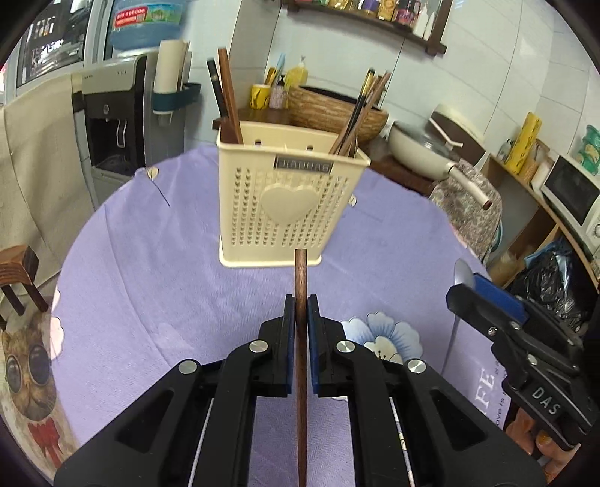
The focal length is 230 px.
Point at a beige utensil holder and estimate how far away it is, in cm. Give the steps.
Location: (284, 193)
Edge pixels: (219, 195), (352, 192)
Size in the image = √((352 - 219)² + (195 - 192)²) = 133 px
Real size ≈ 13.0 cm
Depth = focal length × real size / size in the image = 230 × 13.0 / 133 = 22.5 cm
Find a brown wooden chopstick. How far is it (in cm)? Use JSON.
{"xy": [224, 60], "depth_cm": 16.1}
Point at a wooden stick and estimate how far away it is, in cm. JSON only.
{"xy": [378, 90], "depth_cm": 21.5}
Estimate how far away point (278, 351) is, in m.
0.079
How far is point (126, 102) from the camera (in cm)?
43.0
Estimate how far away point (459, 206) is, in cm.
67.5
